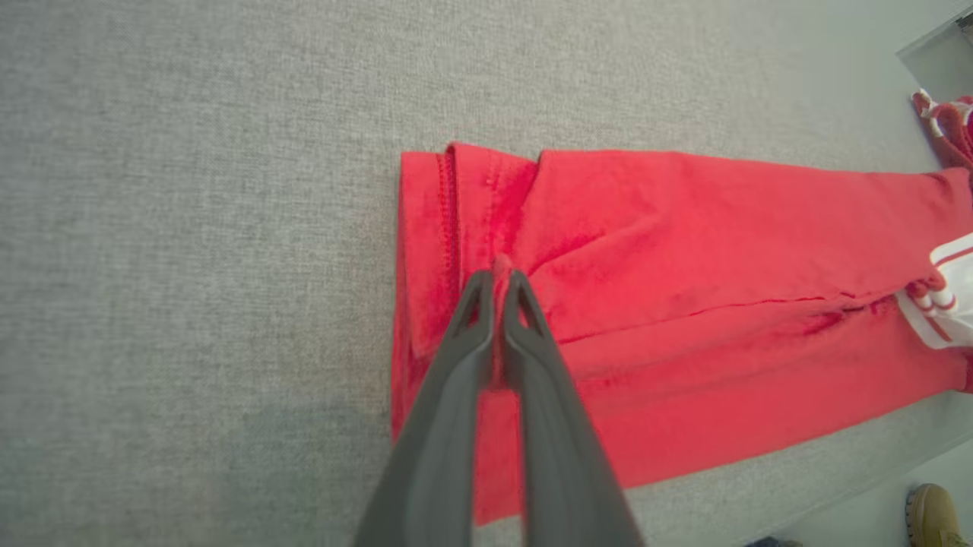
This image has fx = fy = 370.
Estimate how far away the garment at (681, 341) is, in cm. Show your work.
True span ≈ 14.5 cm
Edges: (677, 474), (689, 155)
Span in pixels = √((689 - 677)² + (474 - 155)²) = 319 px
Distance from the camera = focal length · true span / span in pixels = 370 · 14.5 / 319 = 16.8 cm
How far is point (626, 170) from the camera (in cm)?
15.8
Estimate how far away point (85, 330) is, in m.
0.098
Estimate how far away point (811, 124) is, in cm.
25.1
